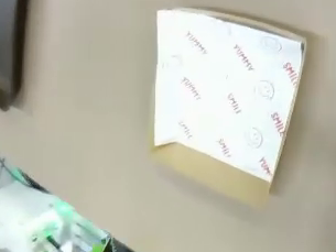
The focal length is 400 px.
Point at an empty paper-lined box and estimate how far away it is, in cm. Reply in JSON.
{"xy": [227, 99], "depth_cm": 34.3}
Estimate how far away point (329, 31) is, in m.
0.29
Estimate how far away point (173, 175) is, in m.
0.40
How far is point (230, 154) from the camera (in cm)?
35.6
